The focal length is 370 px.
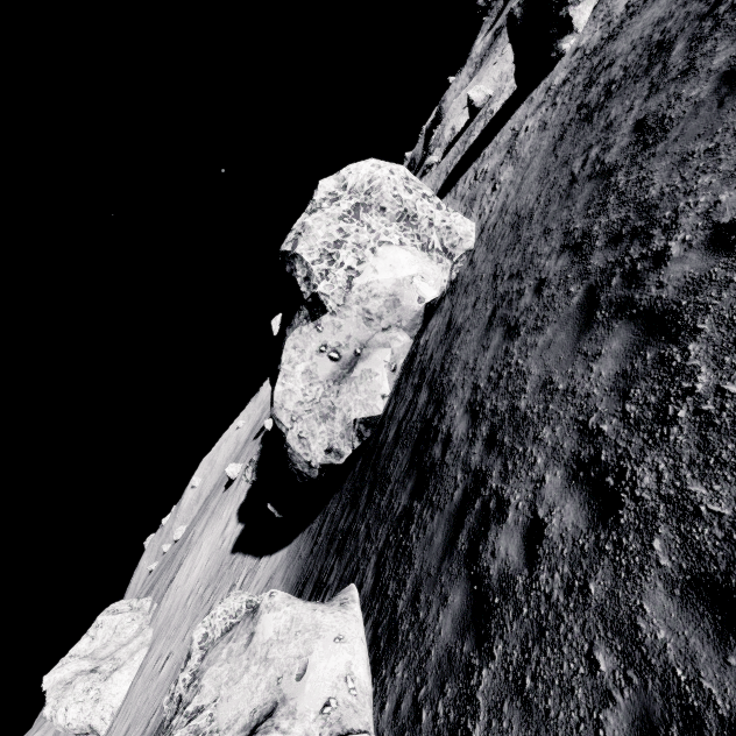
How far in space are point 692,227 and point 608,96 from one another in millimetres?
9719

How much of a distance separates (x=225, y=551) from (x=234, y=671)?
34.0 meters

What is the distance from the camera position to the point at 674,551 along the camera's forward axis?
296cm

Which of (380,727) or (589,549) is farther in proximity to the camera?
(380,727)

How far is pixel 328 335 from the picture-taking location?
612 inches

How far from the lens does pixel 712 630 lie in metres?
2.49

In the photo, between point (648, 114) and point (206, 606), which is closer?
point (648, 114)

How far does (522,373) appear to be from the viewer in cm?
699

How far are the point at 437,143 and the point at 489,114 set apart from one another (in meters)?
20.1

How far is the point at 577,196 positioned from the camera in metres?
9.26

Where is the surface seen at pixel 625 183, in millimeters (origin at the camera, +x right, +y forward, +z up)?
(5069, 7279, 3625)

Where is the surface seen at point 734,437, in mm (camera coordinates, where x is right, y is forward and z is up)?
(2976, 3015, -561)

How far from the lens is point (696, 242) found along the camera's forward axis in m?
4.61

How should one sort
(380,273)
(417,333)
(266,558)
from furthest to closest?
(266,558), (417,333), (380,273)

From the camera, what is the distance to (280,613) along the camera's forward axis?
22.0ft

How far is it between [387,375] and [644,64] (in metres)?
11.9

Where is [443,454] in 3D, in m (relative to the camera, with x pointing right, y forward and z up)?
(1.70, 8.41, -1.96)

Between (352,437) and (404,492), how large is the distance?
591 cm

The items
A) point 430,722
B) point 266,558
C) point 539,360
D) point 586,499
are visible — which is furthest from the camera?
point 266,558

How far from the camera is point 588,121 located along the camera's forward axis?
11.8 m

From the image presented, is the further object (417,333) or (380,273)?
(417,333)

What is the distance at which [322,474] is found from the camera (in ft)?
54.7

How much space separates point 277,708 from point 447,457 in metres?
5.03
